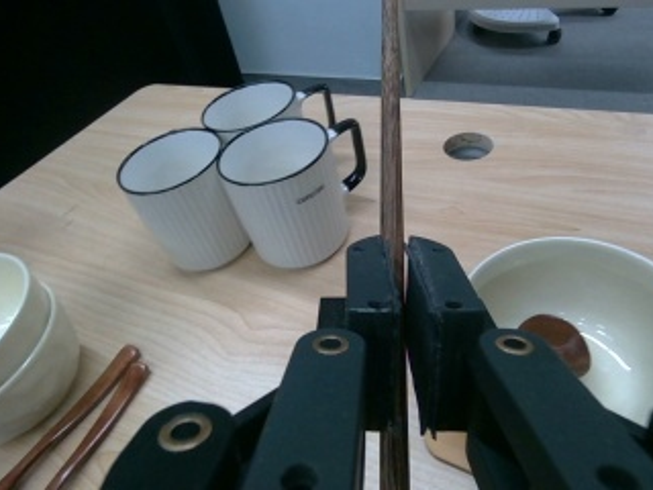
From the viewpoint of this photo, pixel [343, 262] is 15 in away.
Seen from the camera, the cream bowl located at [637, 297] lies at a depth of 9 in.
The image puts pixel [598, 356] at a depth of 10 in.
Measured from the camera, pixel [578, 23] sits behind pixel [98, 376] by 58 in.
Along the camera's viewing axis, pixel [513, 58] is 68 in out.
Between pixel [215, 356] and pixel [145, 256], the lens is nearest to pixel [215, 356].
